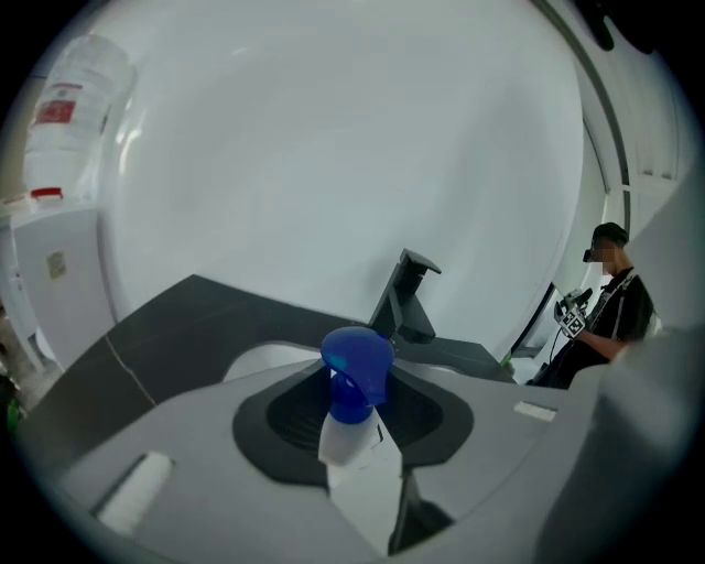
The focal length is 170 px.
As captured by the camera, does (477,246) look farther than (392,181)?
Yes

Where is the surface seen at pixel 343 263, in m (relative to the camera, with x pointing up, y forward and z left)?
(0.032, 0.308, 0.018)

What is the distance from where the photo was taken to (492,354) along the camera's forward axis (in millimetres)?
509

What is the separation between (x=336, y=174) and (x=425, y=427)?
1.035ft

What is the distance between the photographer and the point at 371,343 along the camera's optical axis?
101 millimetres

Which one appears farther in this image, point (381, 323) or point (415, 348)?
point (415, 348)

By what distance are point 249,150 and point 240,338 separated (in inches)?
12.04

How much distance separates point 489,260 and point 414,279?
0.269 m

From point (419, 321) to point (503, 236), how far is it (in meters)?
0.367

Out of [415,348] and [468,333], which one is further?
[468,333]

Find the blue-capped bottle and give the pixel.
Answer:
(351, 407)

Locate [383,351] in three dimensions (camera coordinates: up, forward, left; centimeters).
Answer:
(-4.5, 10.0, -2.0)

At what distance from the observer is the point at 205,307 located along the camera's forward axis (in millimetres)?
230

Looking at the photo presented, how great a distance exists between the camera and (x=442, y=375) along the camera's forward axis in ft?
0.250

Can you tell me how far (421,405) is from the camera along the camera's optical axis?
6.5 centimetres

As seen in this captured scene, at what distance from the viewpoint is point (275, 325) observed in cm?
26.8

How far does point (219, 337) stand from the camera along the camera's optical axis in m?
0.199

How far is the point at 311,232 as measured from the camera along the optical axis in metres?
0.279
